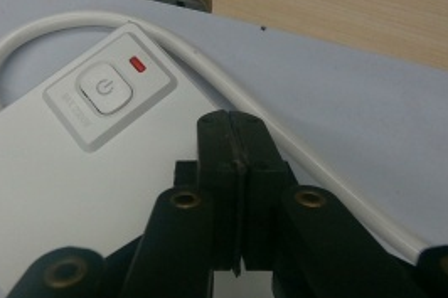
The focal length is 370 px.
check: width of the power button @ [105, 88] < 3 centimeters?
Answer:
yes
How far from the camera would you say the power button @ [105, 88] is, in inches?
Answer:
4.8
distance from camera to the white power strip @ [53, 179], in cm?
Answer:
11.5
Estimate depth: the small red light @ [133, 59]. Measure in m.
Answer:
0.127
